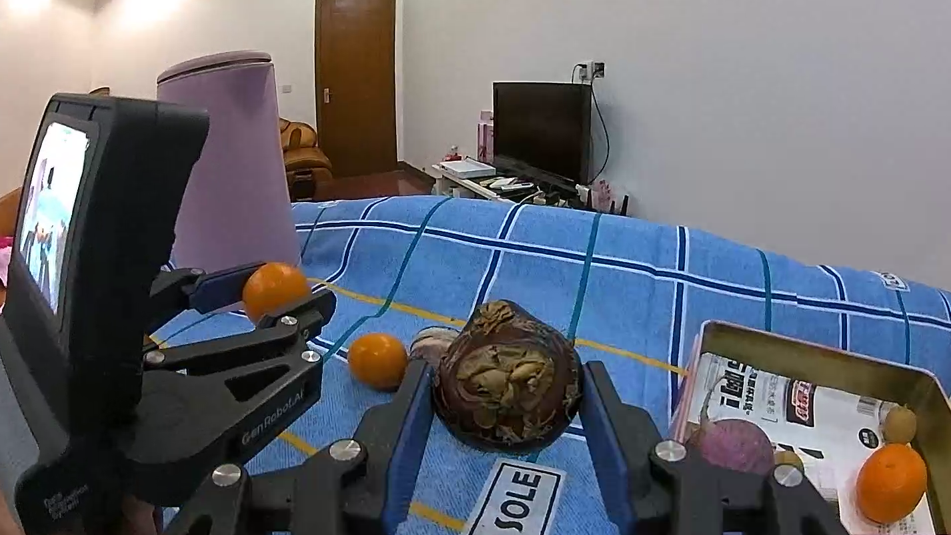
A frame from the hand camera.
Given that the purple fruit at column 736, row 445 won't move, must the dark brown fruit at column 507, row 384 go left or right to reach it?
=> right
Which way across the photo must the dark brown fruit at column 507, row 384 be dragged so that it reaches the pink tin box at column 833, row 357? Answer right or left.
=> right
Should the pink tin box at column 833, row 357 go down or up in the frame in order to reach the purple fruit at column 736, row 445?
=> down
Tell me: is the pink tin box at column 833, row 357 closer to or farther from the camera than the purple fruit at column 736, row 445?
=> farther
